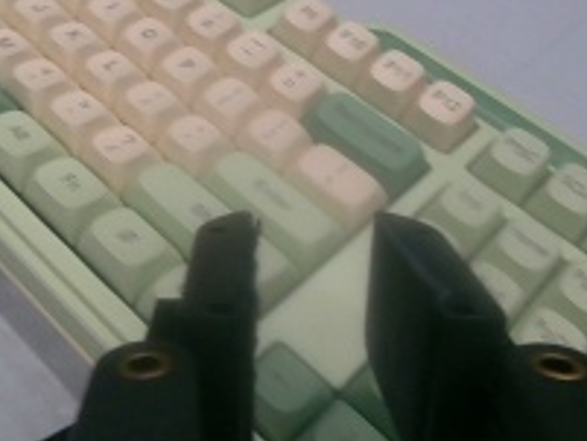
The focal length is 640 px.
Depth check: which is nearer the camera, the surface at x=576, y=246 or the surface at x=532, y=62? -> surface at x=576, y=246
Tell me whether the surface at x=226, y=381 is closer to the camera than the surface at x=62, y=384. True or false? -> true
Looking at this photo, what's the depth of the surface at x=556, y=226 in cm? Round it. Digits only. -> 18
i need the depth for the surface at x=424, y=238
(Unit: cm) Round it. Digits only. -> 10
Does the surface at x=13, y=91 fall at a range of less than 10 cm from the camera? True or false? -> false
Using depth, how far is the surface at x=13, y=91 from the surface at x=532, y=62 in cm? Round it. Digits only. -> 22
